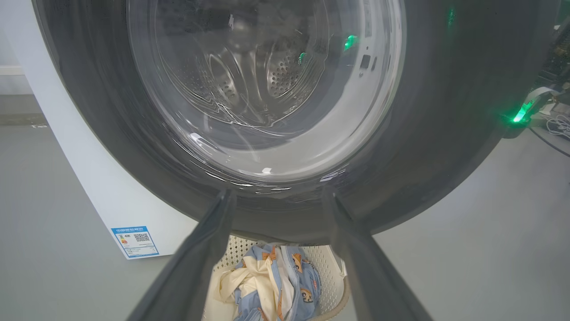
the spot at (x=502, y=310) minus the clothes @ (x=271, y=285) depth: 73 mm.
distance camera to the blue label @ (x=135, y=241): 441 mm.
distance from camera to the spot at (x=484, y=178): 908 mm.
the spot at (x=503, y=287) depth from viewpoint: 508 mm.
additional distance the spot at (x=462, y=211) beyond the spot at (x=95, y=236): 194 mm.
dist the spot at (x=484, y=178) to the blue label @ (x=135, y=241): 1254 mm.
